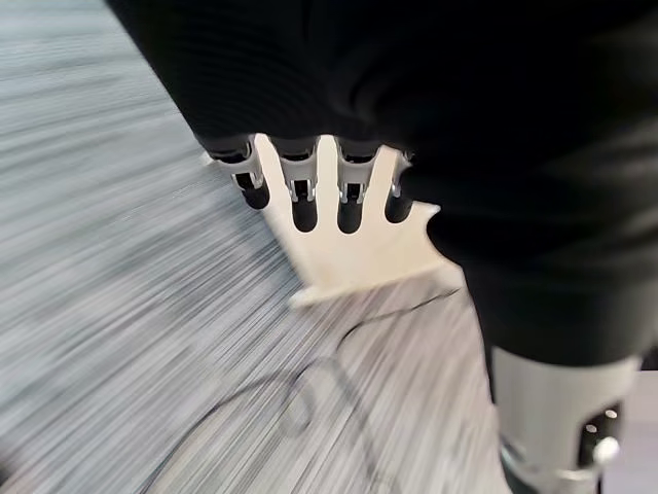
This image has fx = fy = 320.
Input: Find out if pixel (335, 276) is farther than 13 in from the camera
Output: Yes.
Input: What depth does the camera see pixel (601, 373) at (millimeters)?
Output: 66
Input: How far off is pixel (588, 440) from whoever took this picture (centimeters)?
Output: 7.5
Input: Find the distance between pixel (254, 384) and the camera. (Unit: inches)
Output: 27.9
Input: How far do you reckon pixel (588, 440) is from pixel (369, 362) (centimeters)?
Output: 99.5
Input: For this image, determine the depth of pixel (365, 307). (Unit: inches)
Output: 41.3
